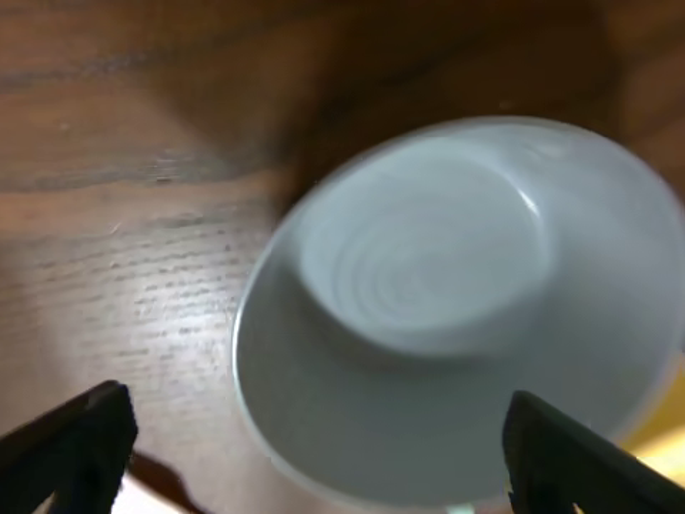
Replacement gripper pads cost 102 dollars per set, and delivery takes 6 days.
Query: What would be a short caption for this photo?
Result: Empty bowl between gripper fingers
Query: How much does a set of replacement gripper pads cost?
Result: A set of replacement gripper pads costs 102 dollars.
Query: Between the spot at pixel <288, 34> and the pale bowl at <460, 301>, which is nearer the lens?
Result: spot at pixel <288, 34>
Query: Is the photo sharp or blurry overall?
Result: Blurry
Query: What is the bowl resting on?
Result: A brown wooden surface
